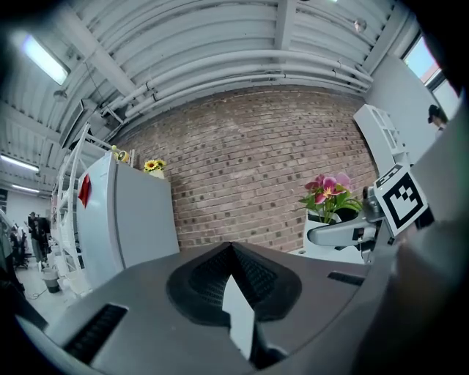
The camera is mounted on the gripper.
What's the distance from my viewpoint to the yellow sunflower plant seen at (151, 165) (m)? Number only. 0.711
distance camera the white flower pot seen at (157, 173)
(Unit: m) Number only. 0.747
